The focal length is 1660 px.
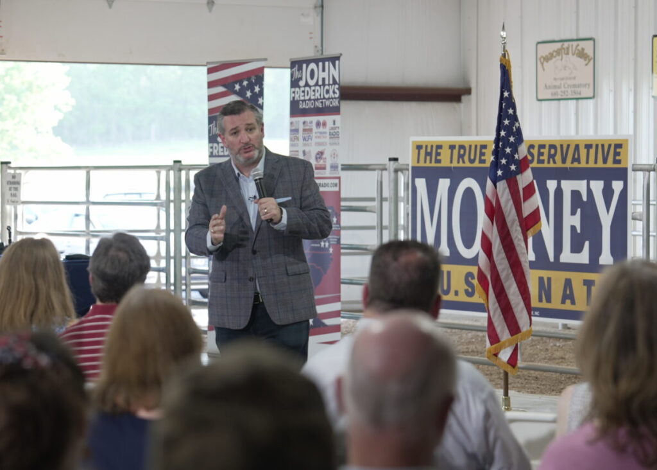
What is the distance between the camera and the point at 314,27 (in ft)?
71.1

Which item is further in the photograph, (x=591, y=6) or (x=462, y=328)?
(x=591, y=6)

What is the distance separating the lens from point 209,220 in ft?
24.1

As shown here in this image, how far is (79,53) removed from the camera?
65.4 ft

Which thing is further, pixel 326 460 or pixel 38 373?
pixel 38 373

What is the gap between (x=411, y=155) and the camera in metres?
11.7

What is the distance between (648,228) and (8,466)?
9.03 m

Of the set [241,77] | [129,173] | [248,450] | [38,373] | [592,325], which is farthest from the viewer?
[129,173]

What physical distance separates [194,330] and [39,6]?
16.4 metres

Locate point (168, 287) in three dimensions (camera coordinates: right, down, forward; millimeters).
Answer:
(-1373, 449, 14272)

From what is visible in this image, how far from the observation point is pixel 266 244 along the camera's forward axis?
7.03 metres

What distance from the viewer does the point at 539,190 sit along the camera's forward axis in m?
10.7

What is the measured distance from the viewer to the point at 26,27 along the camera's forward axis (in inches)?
765

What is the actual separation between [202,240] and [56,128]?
18.9 m

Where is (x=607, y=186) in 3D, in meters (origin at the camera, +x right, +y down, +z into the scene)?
(1.71, -0.30, 10.22)

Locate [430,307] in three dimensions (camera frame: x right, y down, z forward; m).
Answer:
(0.26, 0.19, 4.23)

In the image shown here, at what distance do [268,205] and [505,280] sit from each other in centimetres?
266

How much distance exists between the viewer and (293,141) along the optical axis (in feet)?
41.0

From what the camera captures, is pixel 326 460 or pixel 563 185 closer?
pixel 326 460

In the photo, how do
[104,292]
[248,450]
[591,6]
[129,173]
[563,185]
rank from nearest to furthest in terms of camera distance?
[248,450]
[104,292]
[563,185]
[591,6]
[129,173]

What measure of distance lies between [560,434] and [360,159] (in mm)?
18764

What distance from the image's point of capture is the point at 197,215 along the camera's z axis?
729 cm

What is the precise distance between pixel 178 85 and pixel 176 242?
1087 centimetres
